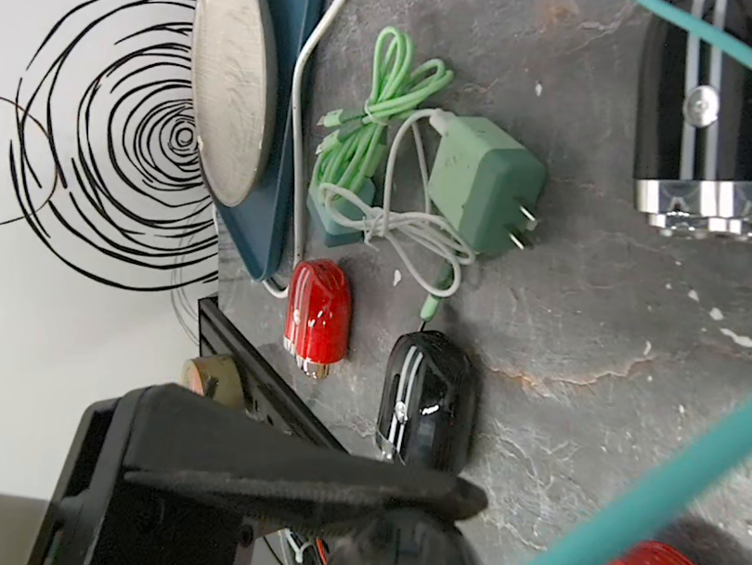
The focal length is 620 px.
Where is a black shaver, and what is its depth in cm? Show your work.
Location: (426, 400)
Edges: (382, 390), (475, 408)
Size in pixels = sqrt((475 - 382)^2 + (408 - 390)^2) = 95 px
Actual size ≈ 4.8 cm
Distance from the camera = focal length * actual size / size in pixels = 620 * 4.8 / 95 = 31.3 cm
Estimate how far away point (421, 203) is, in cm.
34.4
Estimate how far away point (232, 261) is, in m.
0.649
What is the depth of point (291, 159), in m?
0.470
